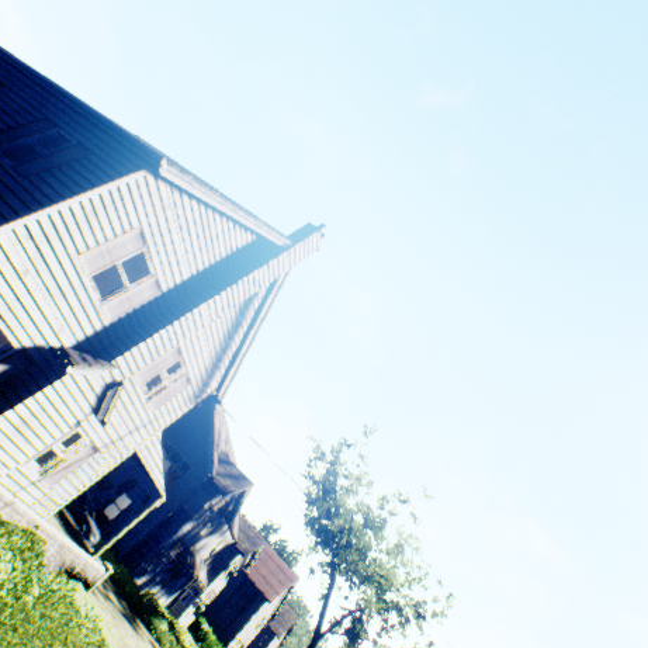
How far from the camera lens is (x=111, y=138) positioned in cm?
1137

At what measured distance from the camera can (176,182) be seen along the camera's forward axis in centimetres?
1092

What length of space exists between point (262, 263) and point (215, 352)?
4102 millimetres

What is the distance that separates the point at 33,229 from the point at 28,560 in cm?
1014

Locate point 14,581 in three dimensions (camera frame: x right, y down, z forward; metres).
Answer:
(-8.20, 6.75, 13.24)

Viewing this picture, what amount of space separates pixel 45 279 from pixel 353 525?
34.5 metres

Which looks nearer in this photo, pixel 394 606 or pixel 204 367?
pixel 204 367

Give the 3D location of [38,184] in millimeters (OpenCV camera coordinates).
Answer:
(-6288, -3132, 10053)

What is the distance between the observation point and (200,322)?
14544mm

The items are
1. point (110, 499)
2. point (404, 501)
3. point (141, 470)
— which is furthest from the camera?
point (404, 501)

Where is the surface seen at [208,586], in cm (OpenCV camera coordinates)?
(-973, 2221, 4164)

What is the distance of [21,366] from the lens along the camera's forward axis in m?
11.4

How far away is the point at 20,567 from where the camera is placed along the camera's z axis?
543 inches

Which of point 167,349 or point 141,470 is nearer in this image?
point 167,349

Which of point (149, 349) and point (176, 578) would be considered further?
point (176, 578)

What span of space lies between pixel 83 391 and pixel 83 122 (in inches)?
281

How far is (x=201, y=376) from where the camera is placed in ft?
57.4

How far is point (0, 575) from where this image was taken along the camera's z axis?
1281cm

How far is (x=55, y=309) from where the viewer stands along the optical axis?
1116cm

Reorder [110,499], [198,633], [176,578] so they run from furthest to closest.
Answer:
1. [198,633]
2. [176,578]
3. [110,499]

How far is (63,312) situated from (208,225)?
4.32 meters

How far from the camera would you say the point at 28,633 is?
12.6 meters

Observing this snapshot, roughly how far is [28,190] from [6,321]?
2.94 m
